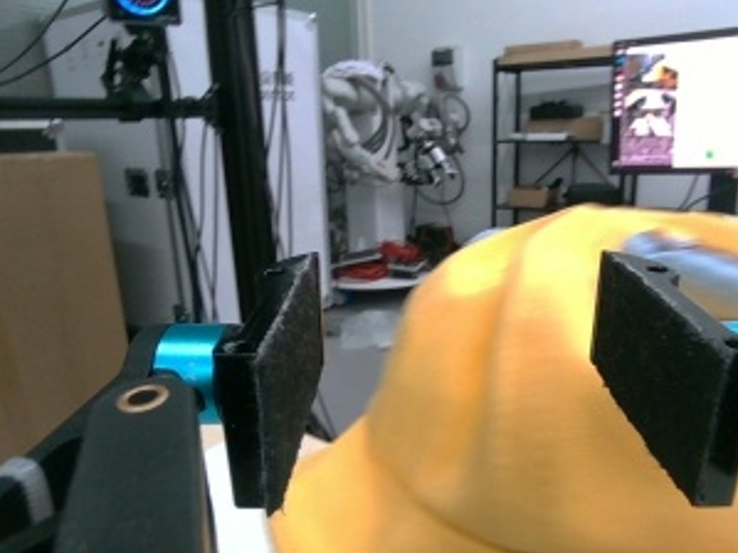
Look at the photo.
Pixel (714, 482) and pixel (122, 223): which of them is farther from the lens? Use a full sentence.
Out of pixel (714, 482) and pixel (122, 223), the one further from the camera is pixel (122, 223).
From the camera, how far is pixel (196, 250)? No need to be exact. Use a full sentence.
Pixel (196, 250) is at a depth of 4 feet.
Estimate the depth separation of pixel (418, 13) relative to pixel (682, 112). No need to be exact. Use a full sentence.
Along the optical axis, pixel (418, 13) lies beyond pixel (682, 112) by 6 feet.
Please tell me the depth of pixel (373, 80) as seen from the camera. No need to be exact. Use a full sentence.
The picture puts pixel (373, 80) at a depth of 9 feet.
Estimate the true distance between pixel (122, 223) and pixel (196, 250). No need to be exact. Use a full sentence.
In the real scene, pixel (122, 223) and pixel (196, 250) are separated by 3 feet, point to point.
